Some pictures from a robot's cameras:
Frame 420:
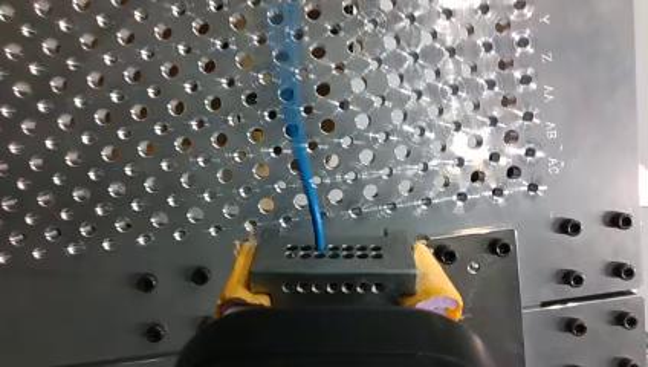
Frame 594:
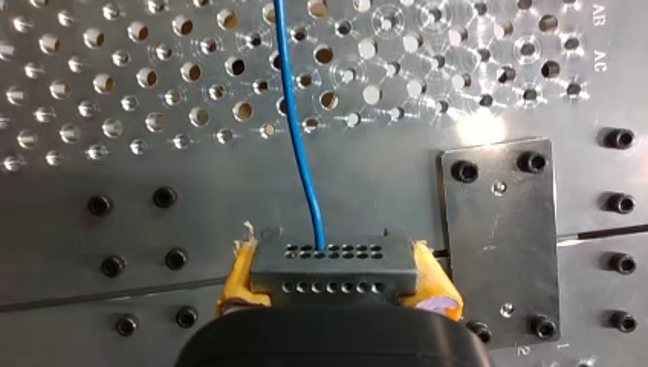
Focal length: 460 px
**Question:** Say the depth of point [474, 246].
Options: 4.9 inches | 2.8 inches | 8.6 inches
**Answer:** 8.6 inches

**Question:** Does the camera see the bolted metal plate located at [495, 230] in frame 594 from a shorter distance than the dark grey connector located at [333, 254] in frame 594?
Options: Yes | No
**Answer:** No

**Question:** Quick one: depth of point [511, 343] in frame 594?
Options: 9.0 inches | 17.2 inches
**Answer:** 9.0 inches

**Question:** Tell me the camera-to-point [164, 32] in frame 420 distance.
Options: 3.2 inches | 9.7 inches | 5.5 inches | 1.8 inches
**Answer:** 9.7 inches

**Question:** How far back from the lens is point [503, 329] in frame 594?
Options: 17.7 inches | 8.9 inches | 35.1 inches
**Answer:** 8.9 inches

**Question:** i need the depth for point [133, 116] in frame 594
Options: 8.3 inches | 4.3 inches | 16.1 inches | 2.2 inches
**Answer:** 8.3 inches

